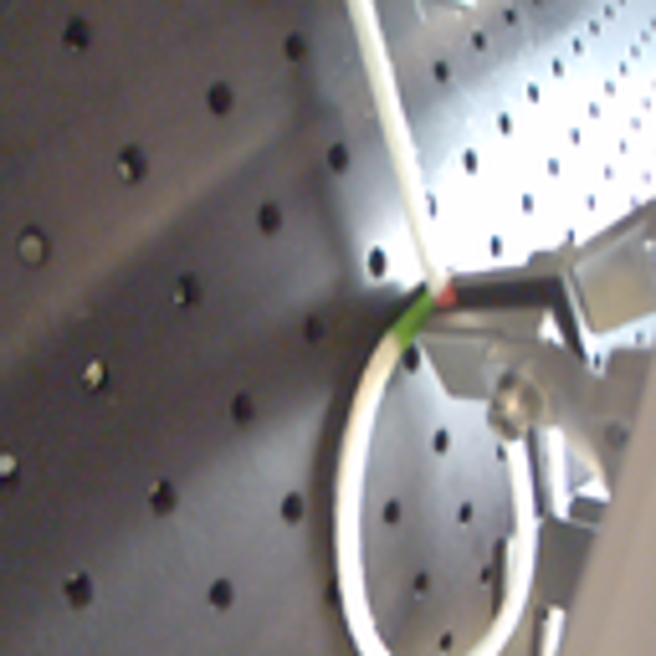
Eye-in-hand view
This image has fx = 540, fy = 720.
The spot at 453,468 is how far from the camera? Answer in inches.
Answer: About 6.7 inches
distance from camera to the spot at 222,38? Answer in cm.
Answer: About 11.7 centimetres
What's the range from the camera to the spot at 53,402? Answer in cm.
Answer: About 9.9 centimetres
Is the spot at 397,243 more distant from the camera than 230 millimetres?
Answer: No
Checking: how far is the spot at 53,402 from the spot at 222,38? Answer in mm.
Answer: About 72 millimetres
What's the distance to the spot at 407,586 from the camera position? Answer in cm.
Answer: About 16.0 centimetres
